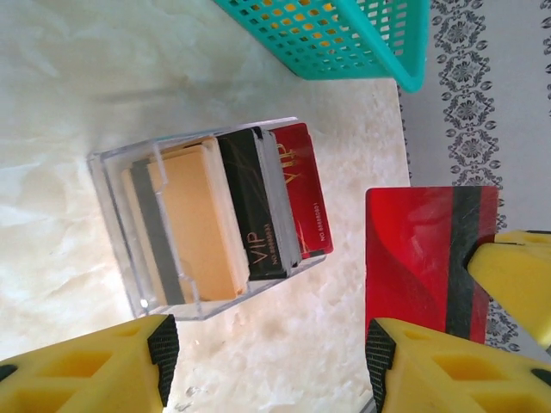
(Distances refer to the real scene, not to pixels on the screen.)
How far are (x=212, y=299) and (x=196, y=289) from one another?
1.1cm

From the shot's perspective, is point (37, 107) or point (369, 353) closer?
point (369, 353)

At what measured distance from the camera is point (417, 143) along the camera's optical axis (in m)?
0.583

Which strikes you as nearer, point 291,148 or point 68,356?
point 68,356

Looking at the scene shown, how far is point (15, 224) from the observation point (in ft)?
0.546

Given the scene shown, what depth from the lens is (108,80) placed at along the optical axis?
0.203 m

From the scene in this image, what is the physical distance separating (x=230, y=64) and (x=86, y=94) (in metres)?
0.120

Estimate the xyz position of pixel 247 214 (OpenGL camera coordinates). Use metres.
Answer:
(-0.013, -0.003, -0.199)

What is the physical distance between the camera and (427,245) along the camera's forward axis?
0.502 ft

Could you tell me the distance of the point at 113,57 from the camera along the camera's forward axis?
206 millimetres

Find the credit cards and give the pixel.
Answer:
(258, 206)

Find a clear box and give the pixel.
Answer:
(112, 224)

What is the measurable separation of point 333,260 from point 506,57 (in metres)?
0.404

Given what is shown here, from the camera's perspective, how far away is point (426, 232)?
0.501ft

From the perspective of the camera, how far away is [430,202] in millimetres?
152

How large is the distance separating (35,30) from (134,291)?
0.154 metres

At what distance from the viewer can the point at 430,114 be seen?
0.562 metres

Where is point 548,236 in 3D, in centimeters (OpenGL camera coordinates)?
(13.3, -1.3, -15.9)

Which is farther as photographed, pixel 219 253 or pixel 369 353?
pixel 219 253
